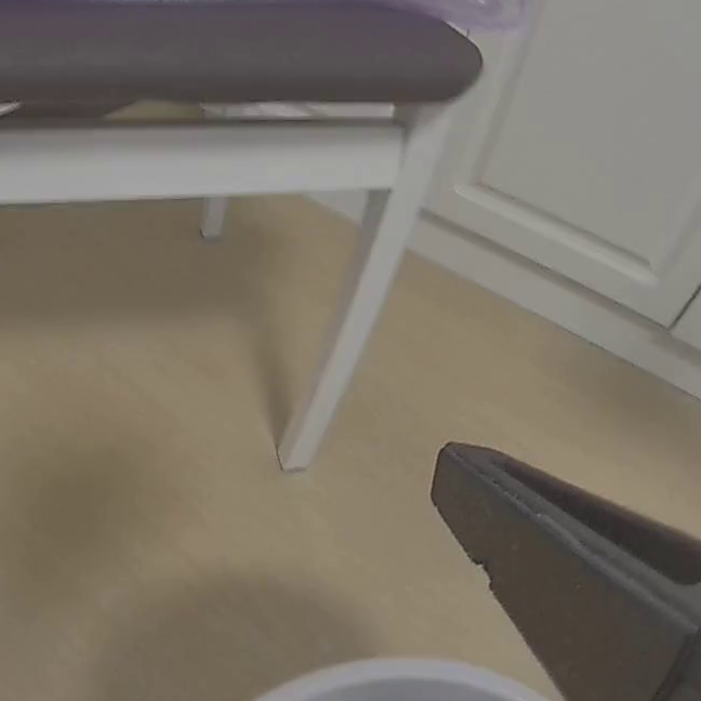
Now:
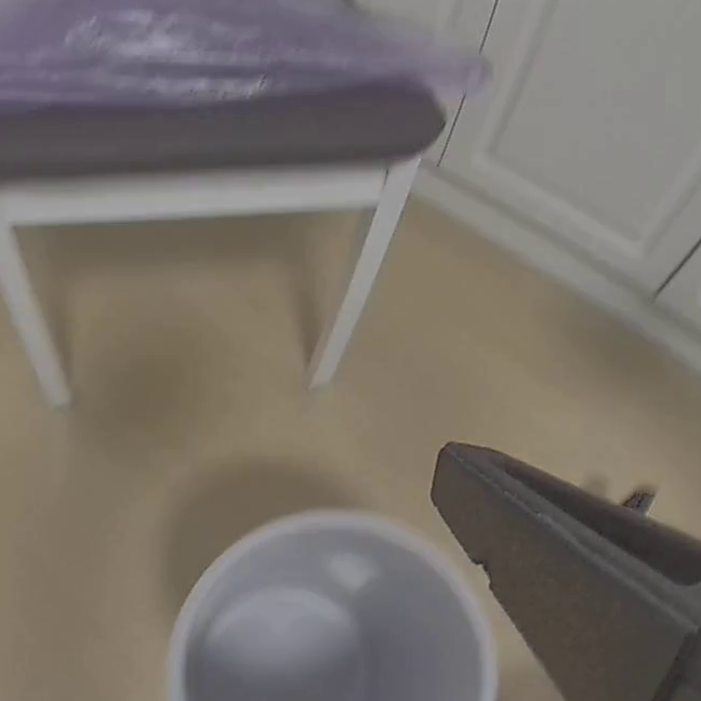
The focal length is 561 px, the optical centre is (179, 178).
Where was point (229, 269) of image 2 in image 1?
[173, 330]
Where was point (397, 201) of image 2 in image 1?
[415, 186]
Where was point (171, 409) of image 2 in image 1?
[102, 508]
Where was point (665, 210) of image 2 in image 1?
[680, 227]
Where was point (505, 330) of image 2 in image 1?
[510, 387]
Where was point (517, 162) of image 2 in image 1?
[506, 191]
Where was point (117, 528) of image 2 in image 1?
[29, 674]
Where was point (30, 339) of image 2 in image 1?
out of view
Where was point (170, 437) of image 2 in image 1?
[101, 547]
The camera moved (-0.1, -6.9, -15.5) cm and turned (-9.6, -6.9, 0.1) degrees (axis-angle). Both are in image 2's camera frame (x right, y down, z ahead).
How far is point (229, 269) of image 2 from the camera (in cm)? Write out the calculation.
In image 1: (173, 330)
Lens distortion: small
Corrected for the turn = (173, 330) rotated by (9.6, 6.9, -0.1) degrees = (240, 233)
Shift in y = 233 - 269 = -36 px
Pixels from centre = 233 - 178 = 55 px
Depth = (focal length × move down - pixels from centre × move ahead) / shift = (561 × (-6.9) - 55 × (-15.5)) / (-36) = (-3870.9 - (-852.5)) / (-36) = -3018.4 / (-36) = 83.8 cm
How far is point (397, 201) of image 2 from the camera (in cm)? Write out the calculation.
In image 1: (415, 186)
Lens distortion: too large to triangulate
Depth by eye ≈ 46.4 cm
